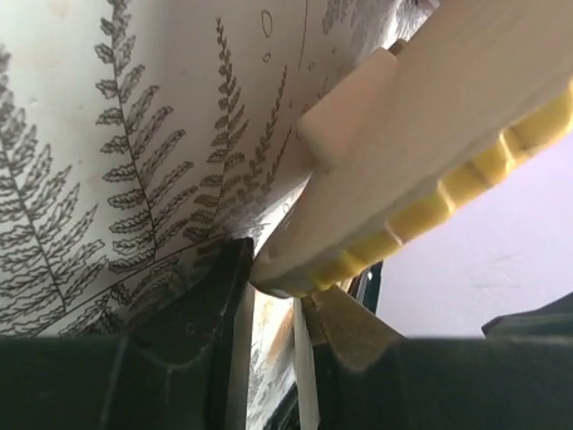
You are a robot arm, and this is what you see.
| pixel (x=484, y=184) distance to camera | 7.8 cm. |
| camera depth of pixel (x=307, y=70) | 14.7 cm. |
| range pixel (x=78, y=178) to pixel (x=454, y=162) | 5.6 cm. |
